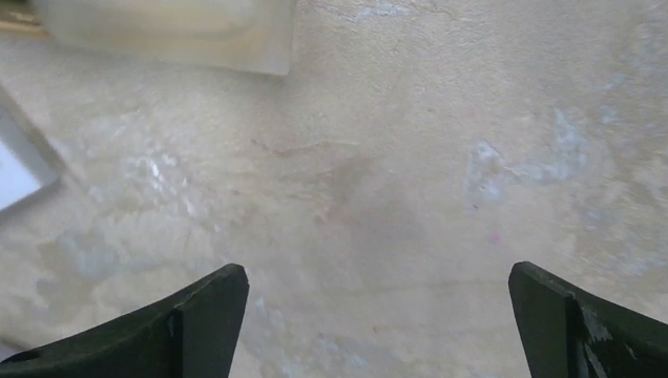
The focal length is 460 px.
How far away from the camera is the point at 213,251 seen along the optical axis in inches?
7.65

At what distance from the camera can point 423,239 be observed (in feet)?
0.654

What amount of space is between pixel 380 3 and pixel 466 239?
0.106 metres

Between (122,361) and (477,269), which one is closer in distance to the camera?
(122,361)

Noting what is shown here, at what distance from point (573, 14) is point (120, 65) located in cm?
17.1

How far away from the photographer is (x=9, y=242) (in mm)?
188

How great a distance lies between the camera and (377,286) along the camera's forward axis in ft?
0.673

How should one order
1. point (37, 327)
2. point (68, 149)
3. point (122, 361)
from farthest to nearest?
1. point (37, 327)
2. point (68, 149)
3. point (122, 361)

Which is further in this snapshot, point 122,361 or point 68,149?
point 68,149

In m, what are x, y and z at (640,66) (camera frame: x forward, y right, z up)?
(0.180, 0.130, 0.052)

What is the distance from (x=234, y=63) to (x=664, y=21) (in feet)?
0.565

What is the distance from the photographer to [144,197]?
0.185 metres

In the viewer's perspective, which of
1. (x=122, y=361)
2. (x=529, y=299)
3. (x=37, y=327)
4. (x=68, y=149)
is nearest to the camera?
(x=122, y=361)

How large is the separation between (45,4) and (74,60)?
0.127 ft

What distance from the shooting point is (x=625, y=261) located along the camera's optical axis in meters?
0.212

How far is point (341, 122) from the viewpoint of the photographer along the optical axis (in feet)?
0.590

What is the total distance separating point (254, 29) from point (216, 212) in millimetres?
80

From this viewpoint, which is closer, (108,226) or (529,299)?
(529,299)

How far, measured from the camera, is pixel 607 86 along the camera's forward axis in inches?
7.16

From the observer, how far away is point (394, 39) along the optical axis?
0.561 ft

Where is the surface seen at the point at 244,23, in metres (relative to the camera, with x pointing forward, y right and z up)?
(0.137, -0.026, 0.048)

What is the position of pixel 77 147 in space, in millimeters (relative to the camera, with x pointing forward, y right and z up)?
(177, -93, 15)

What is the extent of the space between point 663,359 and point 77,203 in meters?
0.191
